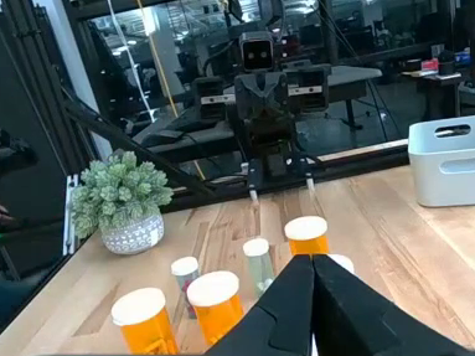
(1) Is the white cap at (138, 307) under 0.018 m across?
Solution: No.
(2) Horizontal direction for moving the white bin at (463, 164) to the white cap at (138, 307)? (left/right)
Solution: left
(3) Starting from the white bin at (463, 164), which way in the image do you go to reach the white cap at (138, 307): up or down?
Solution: down
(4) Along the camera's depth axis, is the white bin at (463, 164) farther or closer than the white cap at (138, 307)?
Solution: farther
